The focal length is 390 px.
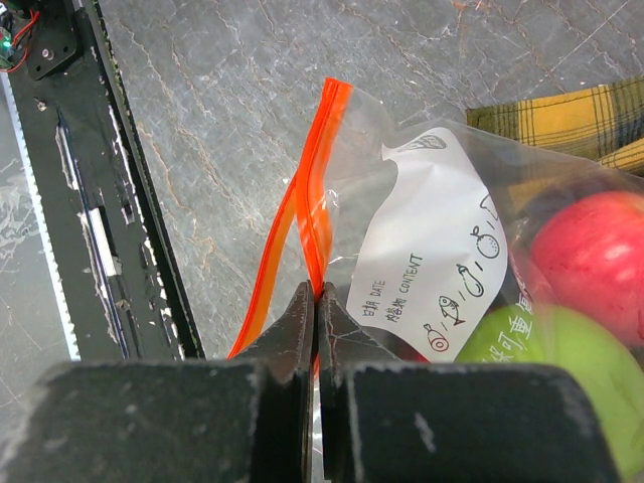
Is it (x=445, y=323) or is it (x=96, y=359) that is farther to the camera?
(x=96, y=359)

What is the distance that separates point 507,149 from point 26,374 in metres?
0.493

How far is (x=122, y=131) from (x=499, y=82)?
1.107ft

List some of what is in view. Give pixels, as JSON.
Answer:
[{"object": "clear zip-top bag", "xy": [434, 252]}]

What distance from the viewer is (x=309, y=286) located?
13.7 cm

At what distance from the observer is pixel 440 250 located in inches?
5.47

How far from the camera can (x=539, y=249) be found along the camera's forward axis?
0.208m

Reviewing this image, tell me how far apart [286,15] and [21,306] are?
1.287 feet

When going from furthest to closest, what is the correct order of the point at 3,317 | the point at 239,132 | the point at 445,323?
the point at 3,317, the point at 239,132, the point at 445,323

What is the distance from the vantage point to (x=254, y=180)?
0.332 meters

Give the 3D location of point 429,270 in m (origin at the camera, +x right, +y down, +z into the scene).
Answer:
(0.038, 0.010, 0.139)

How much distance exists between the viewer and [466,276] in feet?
0.451

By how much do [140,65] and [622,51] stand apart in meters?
0.394

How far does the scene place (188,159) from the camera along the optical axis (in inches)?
13.95

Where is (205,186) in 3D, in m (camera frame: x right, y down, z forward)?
(-0.103, -0.050, 0.347)

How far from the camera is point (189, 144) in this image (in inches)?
13.97

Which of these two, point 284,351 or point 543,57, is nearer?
point 284,351

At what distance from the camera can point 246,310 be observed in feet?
1.081
